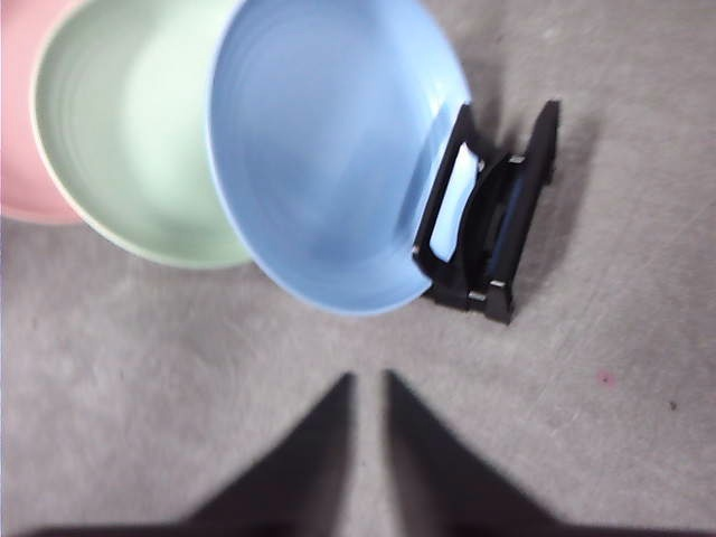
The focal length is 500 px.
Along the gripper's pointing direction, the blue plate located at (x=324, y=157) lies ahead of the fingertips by 20.7 cm.
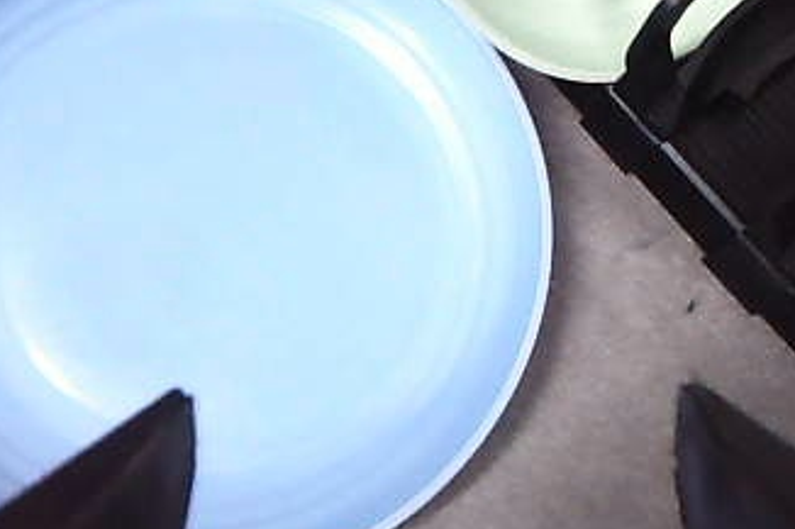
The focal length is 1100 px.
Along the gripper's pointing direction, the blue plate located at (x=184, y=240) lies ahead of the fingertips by 18.9 cm.
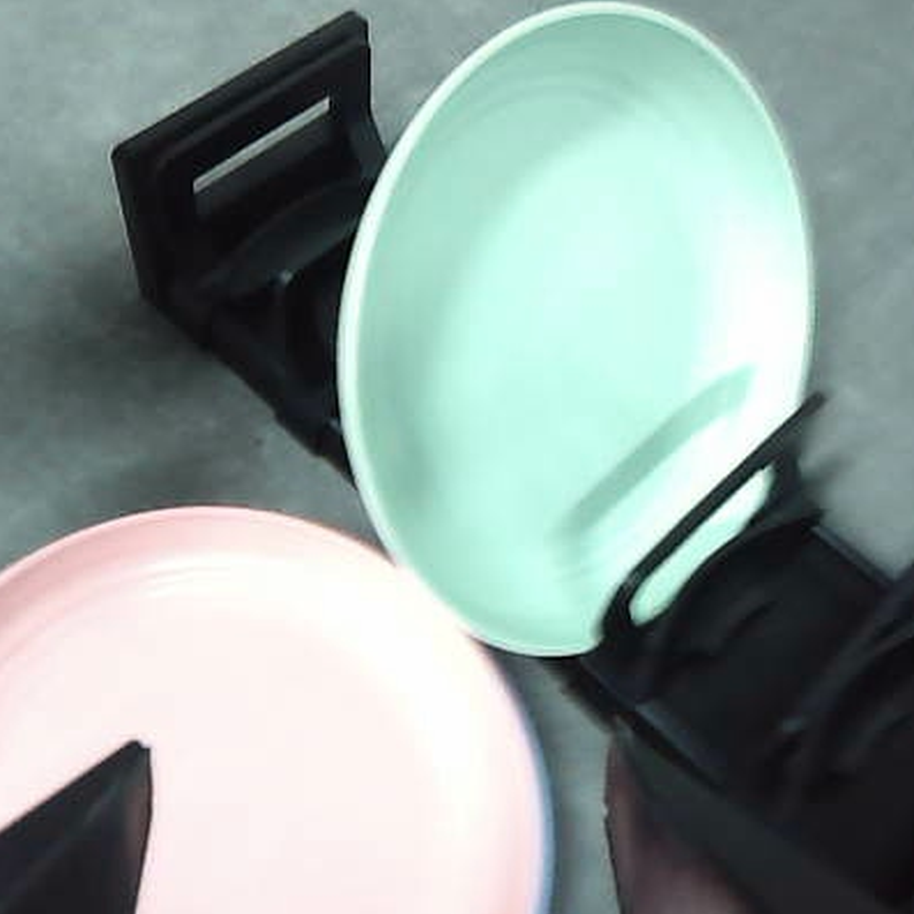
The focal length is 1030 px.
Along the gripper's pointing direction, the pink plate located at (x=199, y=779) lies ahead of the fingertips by 18.2 cm.
